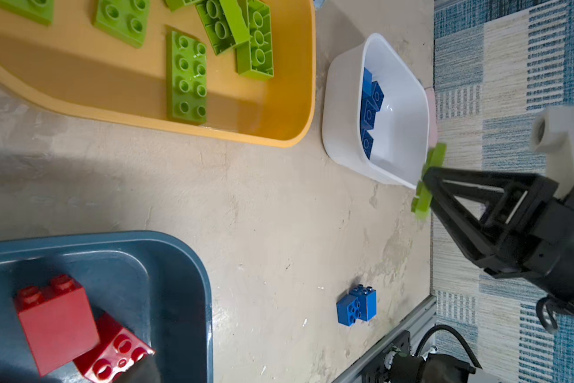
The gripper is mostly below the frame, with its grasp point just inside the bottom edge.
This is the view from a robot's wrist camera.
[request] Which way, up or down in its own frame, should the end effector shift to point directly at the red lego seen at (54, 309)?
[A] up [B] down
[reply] B
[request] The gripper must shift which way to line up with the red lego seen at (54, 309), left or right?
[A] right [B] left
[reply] B
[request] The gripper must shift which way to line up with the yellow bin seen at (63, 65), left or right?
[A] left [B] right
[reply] A
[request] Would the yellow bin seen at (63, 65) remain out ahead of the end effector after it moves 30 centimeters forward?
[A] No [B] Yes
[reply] A
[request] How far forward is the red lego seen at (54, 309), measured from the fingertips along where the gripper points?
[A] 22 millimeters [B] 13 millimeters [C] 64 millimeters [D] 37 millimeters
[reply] C
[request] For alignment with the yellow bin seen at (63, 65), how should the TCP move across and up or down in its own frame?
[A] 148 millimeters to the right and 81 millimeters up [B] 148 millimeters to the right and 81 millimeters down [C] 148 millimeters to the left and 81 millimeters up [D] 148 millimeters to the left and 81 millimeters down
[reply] C
